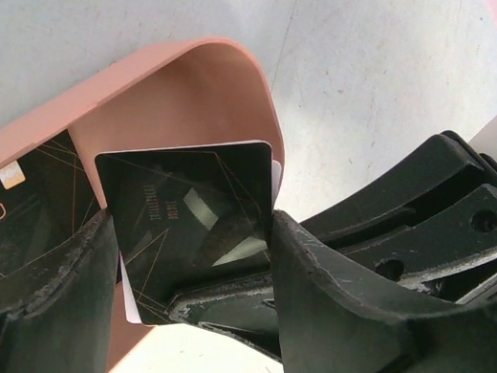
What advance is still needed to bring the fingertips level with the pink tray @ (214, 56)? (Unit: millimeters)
~80 millimeters.
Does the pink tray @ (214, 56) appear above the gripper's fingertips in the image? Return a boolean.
True.
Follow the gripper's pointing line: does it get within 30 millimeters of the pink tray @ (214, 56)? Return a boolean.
True
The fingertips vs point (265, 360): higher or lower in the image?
Higher.
